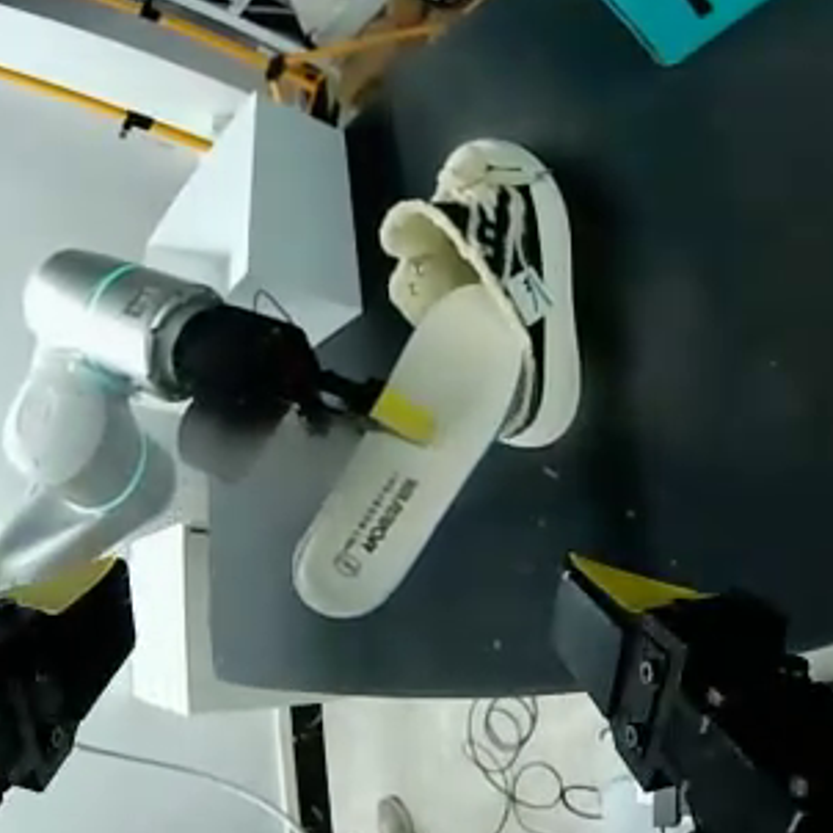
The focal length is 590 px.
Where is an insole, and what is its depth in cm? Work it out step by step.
Position in the image: (459, 370)
Edges: (370, 434), (465, 484)
Span in the image = √((465 - 370)² + (484 - 434)²) = 107 px
Physical span ≈ 6.7 cm
Distance = focal length · physical span / span in the image = 590 · 6.7 / 107 = 36.9 cm
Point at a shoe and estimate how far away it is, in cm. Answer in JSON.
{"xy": [495, 233], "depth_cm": 39.3}
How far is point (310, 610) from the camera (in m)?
0.587
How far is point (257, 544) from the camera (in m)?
0.704
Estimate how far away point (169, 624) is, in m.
1.228
